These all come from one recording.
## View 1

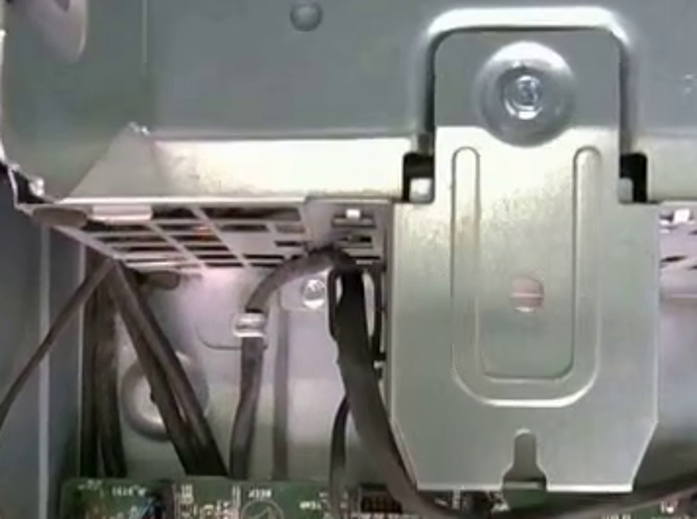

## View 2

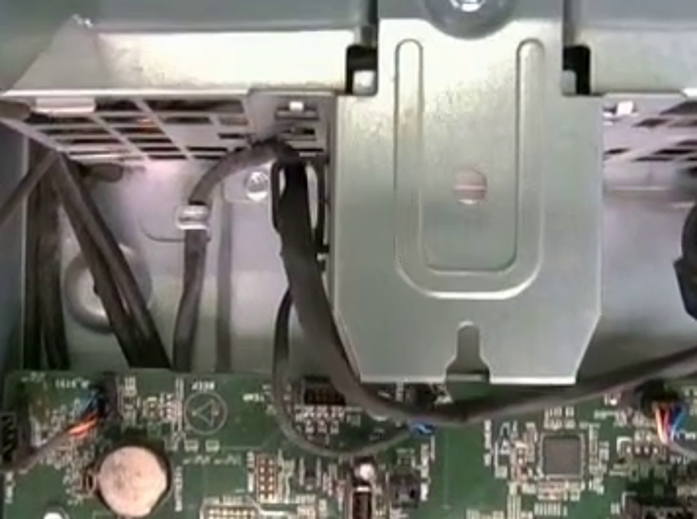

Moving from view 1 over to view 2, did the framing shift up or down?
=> down
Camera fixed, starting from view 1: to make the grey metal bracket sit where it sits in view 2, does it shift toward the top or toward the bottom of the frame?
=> toward the top
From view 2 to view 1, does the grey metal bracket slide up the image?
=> no
